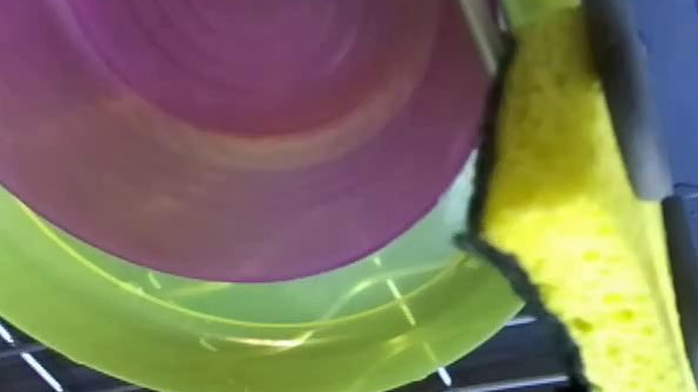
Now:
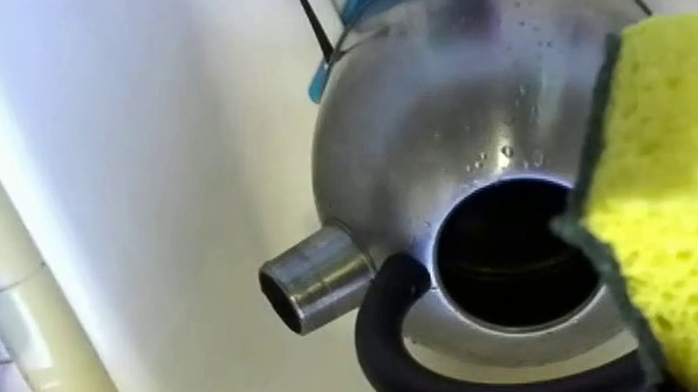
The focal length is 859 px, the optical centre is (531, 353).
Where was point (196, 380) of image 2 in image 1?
out of view
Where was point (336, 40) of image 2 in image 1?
out of view
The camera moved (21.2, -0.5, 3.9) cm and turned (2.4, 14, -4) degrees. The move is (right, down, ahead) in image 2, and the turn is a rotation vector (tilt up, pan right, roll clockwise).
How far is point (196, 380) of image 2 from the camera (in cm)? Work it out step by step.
In image 1: out of view, so can't triangulate
Depth by eye ~ 41.4 cm
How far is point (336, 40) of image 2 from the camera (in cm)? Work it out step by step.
In image 1: out of view, so can't triangulate
Depth by eye ~ 42.3 cm
